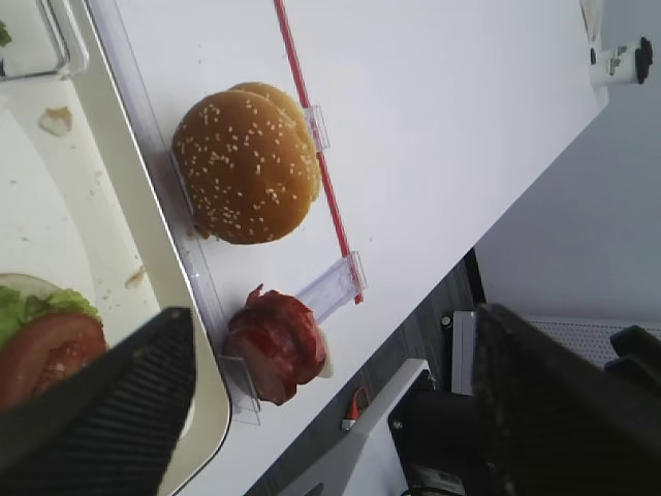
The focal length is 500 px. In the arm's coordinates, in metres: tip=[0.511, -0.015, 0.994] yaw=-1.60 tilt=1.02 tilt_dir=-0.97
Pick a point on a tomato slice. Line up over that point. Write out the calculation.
Tomato slice: at (56, 345)
Going straight down, the gripper lands at: (15, 325)
Offset right in the picture ≈ 0.014 m
Offset up in the picture ≈ -0.010 m
Picture right, in the arm's axes = (cos(yaw), sin(yaw)) = (cos(-1.60), sin(-1.60)) = (-0.029, -1.000)
Picture up, in the arm's axes = (-sin(yaw), cos(yaw)) = (1.000, -0.029)
Move = offset right × picture right + offset up × picture up = 0.014 × (-0.029, -1.000) + (-0.010) × (1.000, -0.029) = (-0.010, -0.014) m
New position = tip + move = (0.511, -0.015) + (-0.010, -0.014) = (0.501, -0.029) m
Length of the move = √((-0.010)² + (-0.014)²) = 0.017 m
Already lined up (within 0.02 m)? 0.017 < 0.02, so yes
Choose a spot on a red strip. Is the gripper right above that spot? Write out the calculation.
Red strip: at (294, 64)
Going straight down, the gripper lands at: (15, 325)
Offset right in the picture ≈ 0.202 m
Offset up in the picture ≈ 0.205 m
Picture right, in the arm's axes = (cos(yaw), sin(yaw)) = (cos(-1.60), sin(-1.60)) = (-0.029, -1.000)
Picture up, in the arm's axes = (-sin(yaw), cos(yaw)) = (1.000, -0.029)
Move = offset right × picture right + offset up × picture up = 0.202 × (-0.029, -1.000) + 0.205 × (1.000, -0.029) = (0.199, -0.208) m
New position = tip + move = (0.511, -0.015) + (0.199, -0.208) = (0.710, -0.223) m
Length of the move = √(0.199² + (-0.208)²) = 0.288 m
Lined up (within 0.02 m)? 0.288 ≥ 0.02, so no
